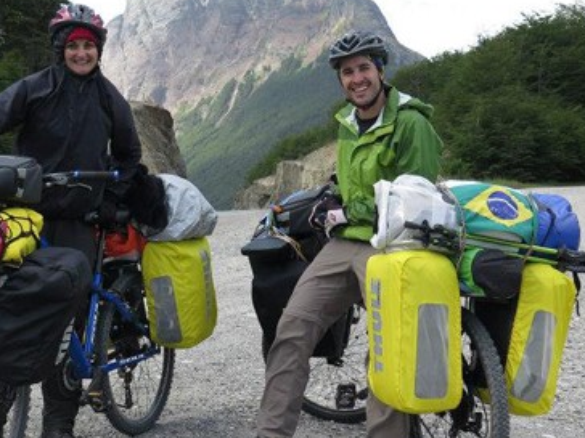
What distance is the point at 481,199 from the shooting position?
3380 millimetres

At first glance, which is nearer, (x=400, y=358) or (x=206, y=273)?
(x=400, y=358)

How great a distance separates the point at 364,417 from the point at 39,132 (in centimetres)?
255

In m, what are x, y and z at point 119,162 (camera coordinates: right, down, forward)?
(-1.00, -0.32, 4.32)

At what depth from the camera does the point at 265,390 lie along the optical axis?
3.85 meters

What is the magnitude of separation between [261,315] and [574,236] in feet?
5.60

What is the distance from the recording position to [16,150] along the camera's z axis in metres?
3.96

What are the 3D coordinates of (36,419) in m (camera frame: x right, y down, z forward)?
(-1.55, 1.22, 4.50)

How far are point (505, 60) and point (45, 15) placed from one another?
34834mm

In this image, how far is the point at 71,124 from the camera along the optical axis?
3.97 m

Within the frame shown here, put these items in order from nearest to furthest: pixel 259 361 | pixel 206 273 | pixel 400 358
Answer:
1. pixel 400 358
2. pixel 206 273
3. pixel 259 361

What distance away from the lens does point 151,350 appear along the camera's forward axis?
4.47m

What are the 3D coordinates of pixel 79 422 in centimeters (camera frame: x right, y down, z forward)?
(-129, 124, 453)

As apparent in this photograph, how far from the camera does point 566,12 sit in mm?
64937

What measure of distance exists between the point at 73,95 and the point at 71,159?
346 mm

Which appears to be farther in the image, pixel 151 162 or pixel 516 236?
pixel 151 162

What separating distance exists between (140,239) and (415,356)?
190 centimetres

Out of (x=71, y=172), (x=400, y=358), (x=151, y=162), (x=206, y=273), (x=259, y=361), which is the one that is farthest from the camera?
(x=151, y=162)

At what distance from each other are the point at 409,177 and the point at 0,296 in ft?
5.98

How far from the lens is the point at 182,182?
4.41 meters

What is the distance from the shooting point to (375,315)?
127 inches

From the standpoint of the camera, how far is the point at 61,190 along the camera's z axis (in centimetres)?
381

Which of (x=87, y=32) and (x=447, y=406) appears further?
(x=87, y=32)
